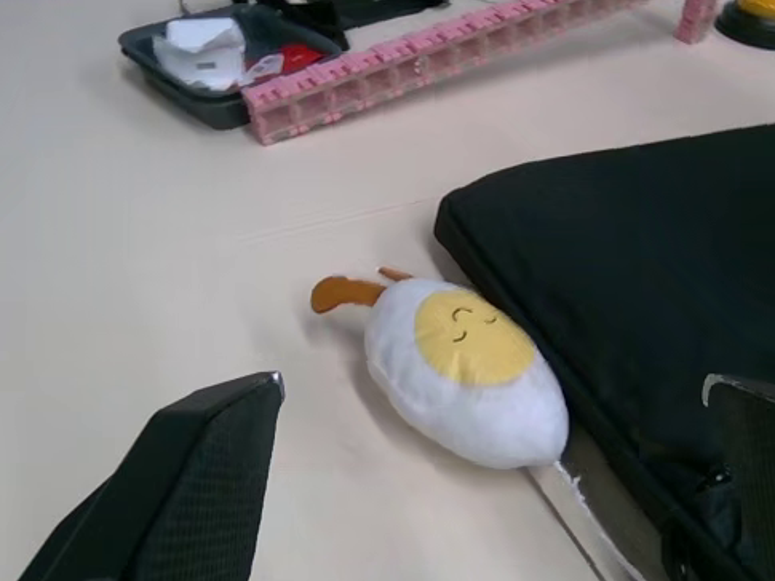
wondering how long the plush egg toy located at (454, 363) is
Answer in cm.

Roughly 9.5 cm.

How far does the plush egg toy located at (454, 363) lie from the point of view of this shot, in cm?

The plush egg toy located at (454, 363) sits about 23.3 cm away.

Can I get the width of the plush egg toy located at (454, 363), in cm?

I'd say 5.6 cm.

